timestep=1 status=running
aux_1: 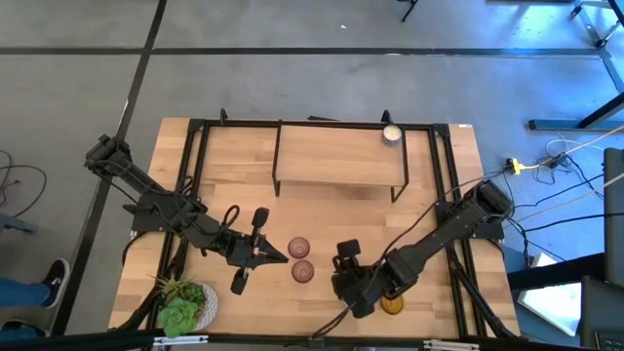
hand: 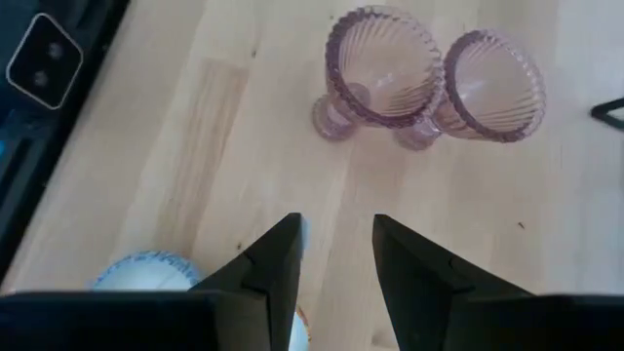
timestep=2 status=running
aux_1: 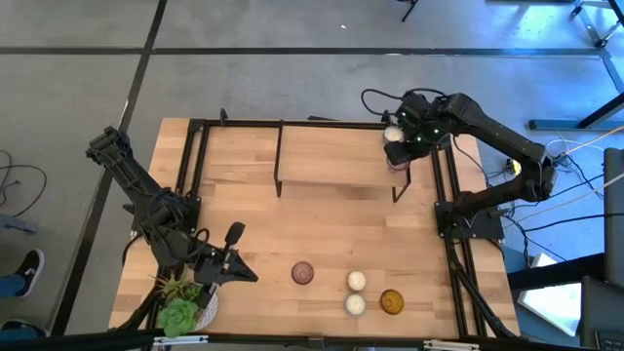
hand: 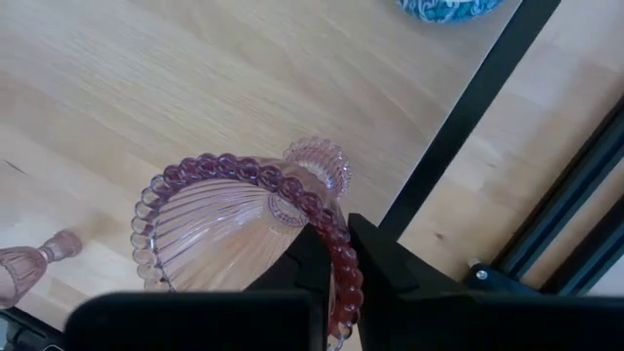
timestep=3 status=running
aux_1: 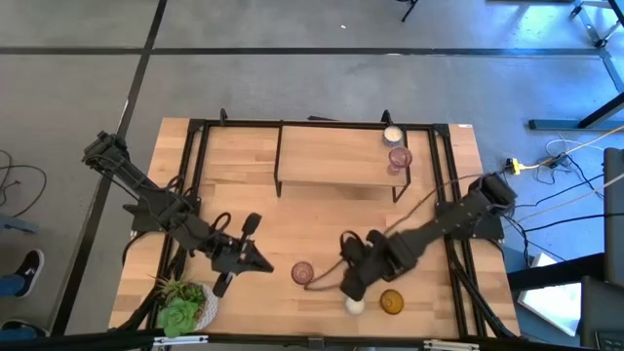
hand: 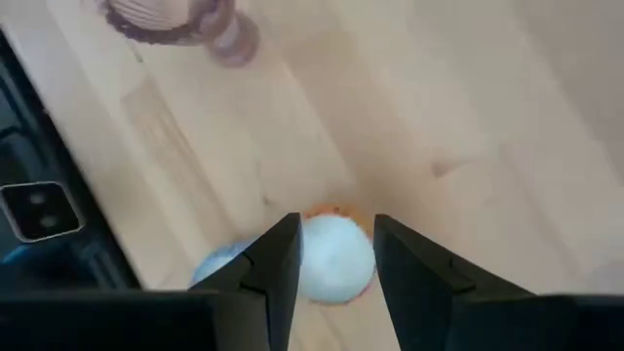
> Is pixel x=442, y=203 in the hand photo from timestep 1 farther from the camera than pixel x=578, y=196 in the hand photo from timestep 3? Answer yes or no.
yes
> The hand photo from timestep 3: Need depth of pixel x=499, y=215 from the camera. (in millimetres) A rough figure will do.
207
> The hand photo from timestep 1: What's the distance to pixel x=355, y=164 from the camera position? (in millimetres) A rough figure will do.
249
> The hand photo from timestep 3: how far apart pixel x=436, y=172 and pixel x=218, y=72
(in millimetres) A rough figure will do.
169
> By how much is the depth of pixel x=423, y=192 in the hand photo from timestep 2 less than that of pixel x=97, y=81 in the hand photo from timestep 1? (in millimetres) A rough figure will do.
37
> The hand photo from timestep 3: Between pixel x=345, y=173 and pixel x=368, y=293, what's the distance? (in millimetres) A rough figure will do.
87
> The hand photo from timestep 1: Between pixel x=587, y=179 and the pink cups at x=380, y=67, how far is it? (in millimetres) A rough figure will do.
274
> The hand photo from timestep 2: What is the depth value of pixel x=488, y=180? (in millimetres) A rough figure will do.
305
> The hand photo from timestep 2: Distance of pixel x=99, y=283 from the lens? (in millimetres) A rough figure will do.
433
